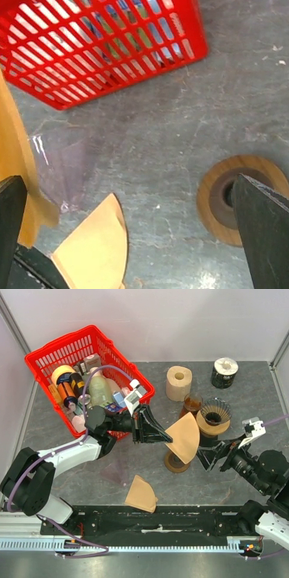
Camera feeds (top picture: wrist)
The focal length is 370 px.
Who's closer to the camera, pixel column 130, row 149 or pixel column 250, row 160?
pixel column 250, row 160
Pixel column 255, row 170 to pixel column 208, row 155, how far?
about 6.6 cm
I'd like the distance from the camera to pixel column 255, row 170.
about 40.4 cm
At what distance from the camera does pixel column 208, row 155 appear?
about 45.2 cm
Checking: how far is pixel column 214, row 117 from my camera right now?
about 47.1 cm
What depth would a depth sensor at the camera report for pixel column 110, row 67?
about 50.5 cm
